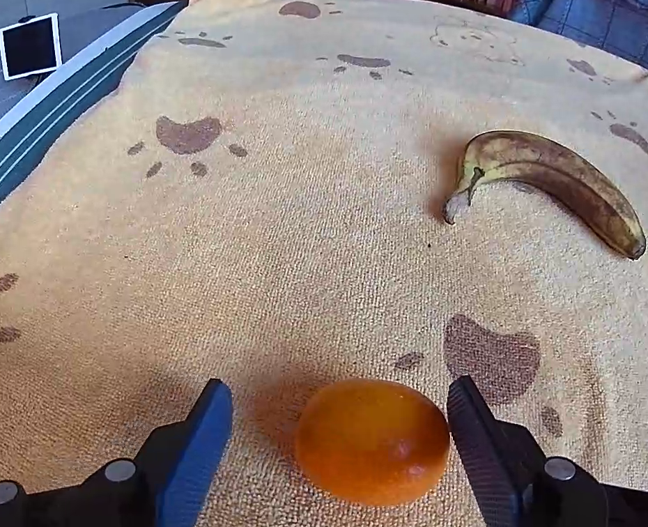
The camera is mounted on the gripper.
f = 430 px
The distance from the camera to point 99,98 comes out to 284 millimeters.
The 3D distance between point 296,113 and point 200,126 comes to 59 millimeters.
Along the camera's viewing axis, point 143,360 is 143 millimeters out.
Relative to the camera, point 200,126 sits at a depth of 241 millimeters.
The camera sees point 568,320 at a depth of 170 millimeters.
The camera is separated from point 554,402 by 143 millimeters.
Ranking point 296,113 and point 108,245 by depth, the farther comes out as point 296,113.
